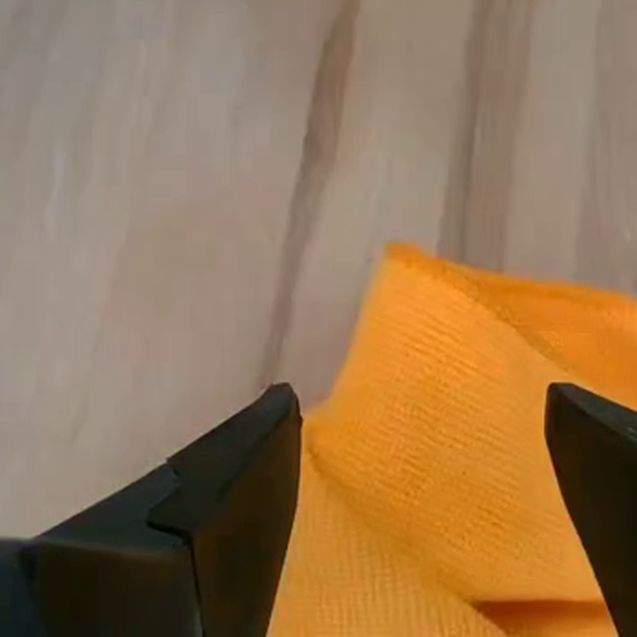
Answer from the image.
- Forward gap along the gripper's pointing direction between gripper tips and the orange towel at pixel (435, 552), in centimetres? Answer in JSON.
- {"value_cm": 3}
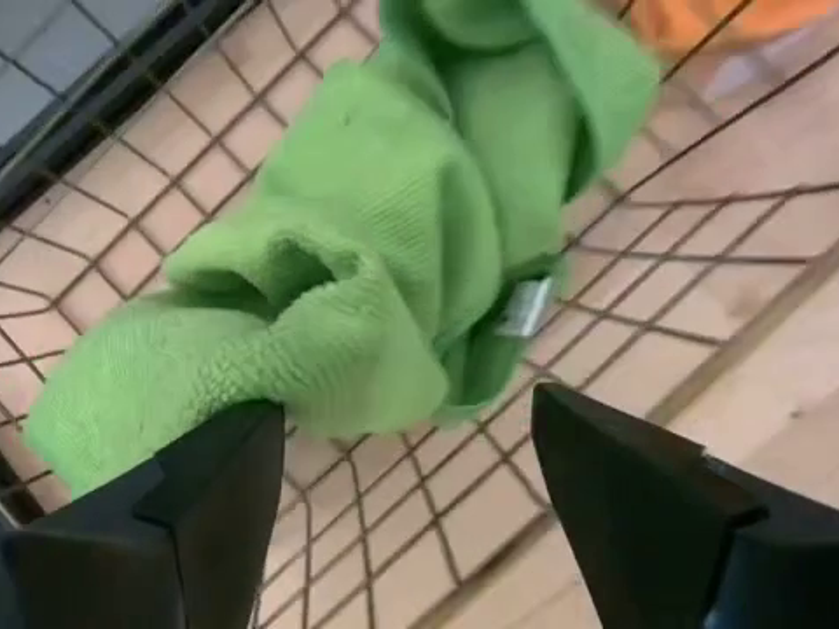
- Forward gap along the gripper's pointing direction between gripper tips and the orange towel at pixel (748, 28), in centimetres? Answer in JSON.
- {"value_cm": 17}
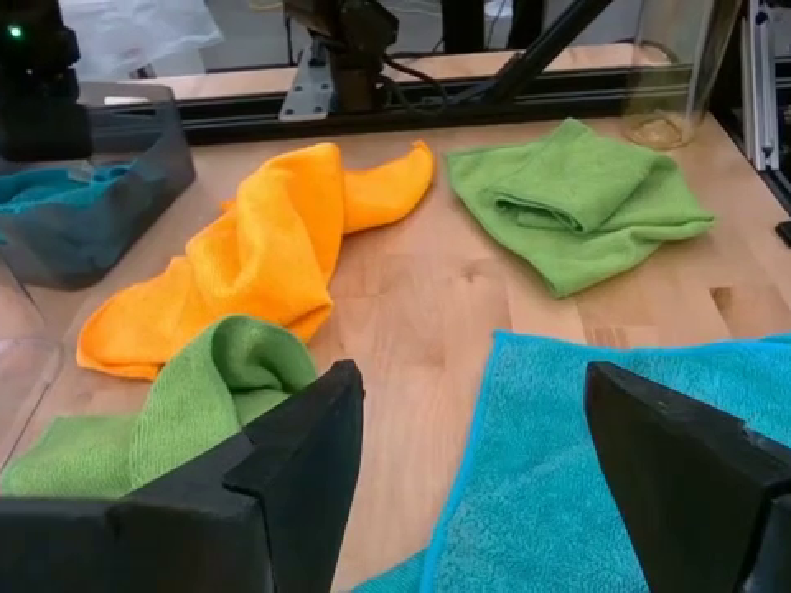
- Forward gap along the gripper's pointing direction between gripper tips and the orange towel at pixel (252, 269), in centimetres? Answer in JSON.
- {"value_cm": 22}
